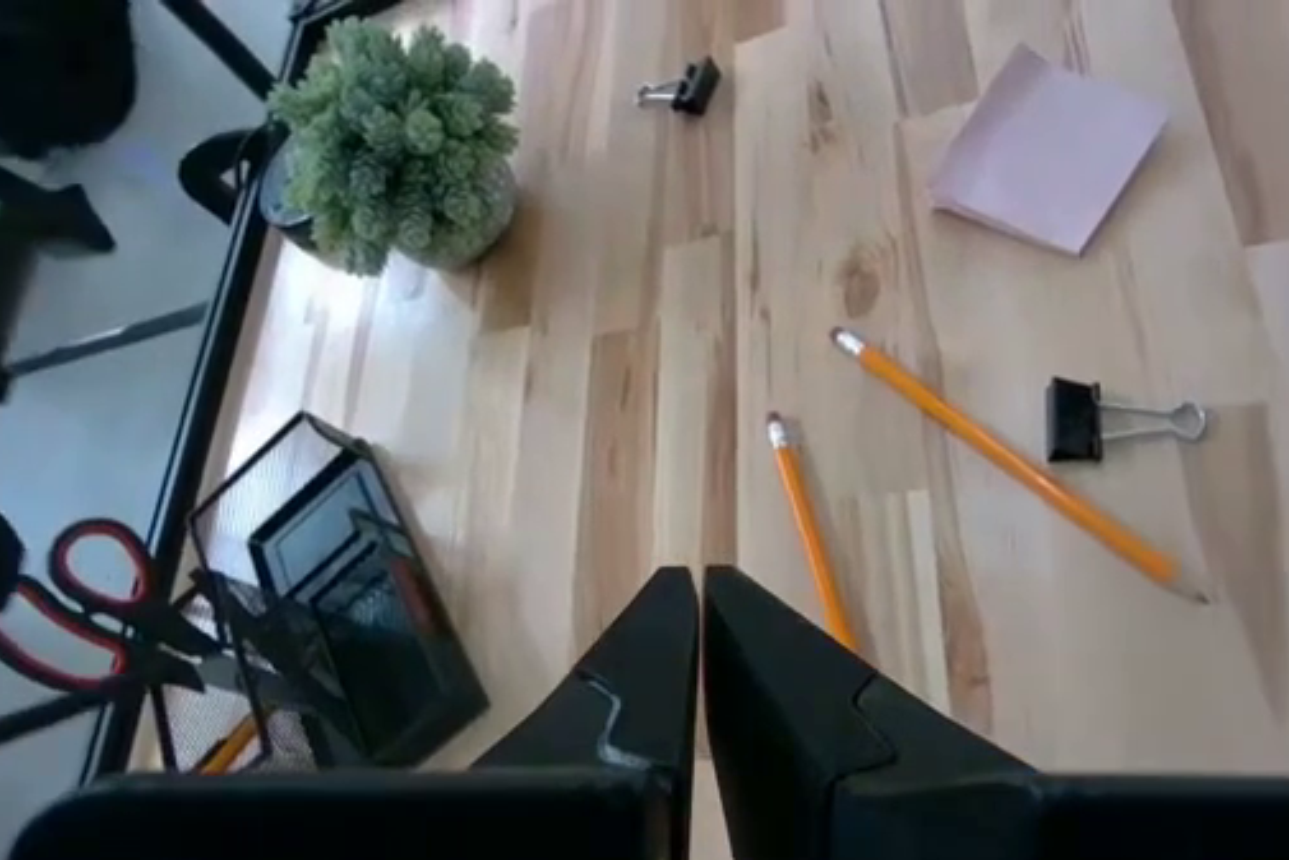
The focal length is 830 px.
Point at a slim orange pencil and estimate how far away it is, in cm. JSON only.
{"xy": [1098, 524], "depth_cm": 31.9}
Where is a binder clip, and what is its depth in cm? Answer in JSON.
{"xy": [1075, 407], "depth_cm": 33.6}
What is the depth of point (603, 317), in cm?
47.8
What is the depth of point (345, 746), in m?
0.41
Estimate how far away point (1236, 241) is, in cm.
33.7
